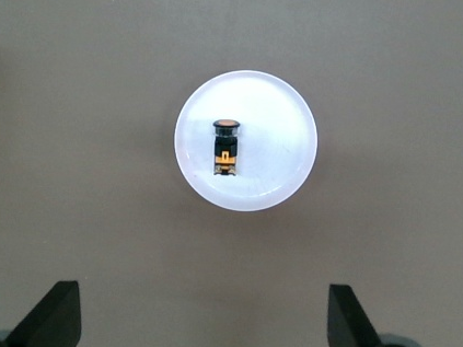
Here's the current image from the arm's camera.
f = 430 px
For the fingers to line up with the round pale plate at (278, 139), the hand should shift 7 cm to the right.
The camera is separated from the round pale plate at (278, 139) by 57 cm.
